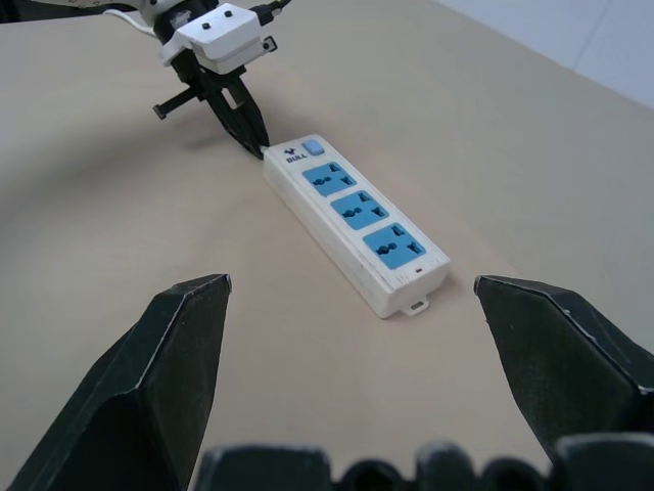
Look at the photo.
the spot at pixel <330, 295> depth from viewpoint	29.2cm
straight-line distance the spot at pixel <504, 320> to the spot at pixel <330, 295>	20.6cm
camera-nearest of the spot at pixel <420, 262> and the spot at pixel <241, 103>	The spot at pixel <420, 262>
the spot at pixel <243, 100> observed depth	36.8cm
